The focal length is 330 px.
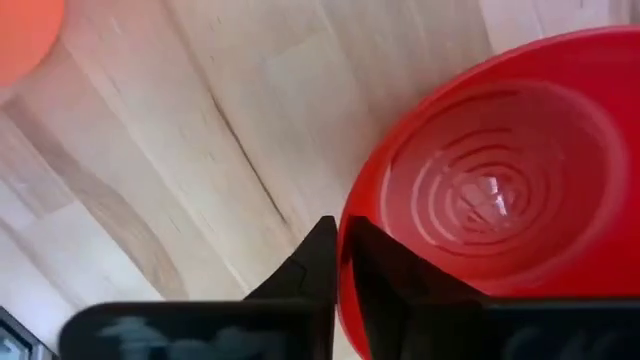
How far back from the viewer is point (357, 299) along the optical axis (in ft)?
0.323

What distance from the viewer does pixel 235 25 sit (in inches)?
4.31

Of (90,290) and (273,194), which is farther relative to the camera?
(90,290)

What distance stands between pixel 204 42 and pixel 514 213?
0.133 metres

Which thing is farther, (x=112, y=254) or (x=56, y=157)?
(x=112, y=254)

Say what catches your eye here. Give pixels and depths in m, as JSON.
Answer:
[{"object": "red bowl", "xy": [490, 190], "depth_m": 0.125}]

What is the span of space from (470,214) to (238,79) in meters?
0.103

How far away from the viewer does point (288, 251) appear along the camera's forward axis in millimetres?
148

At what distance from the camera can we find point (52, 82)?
0.126 meters

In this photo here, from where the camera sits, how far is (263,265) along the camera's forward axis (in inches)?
6.02

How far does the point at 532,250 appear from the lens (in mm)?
133

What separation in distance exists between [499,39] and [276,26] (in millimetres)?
72

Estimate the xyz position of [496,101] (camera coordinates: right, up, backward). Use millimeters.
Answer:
(61, 27, -110)

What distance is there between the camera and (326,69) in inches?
4.43

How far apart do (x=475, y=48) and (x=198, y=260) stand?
14.5cm

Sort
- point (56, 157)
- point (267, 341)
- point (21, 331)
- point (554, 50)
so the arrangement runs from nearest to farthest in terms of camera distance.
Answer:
point (267, 341) → point (554, 50) → point (56, 157) → point (21, 331)

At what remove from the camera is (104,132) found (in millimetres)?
132

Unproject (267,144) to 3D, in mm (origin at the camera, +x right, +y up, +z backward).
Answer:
(-20, 14, -127)
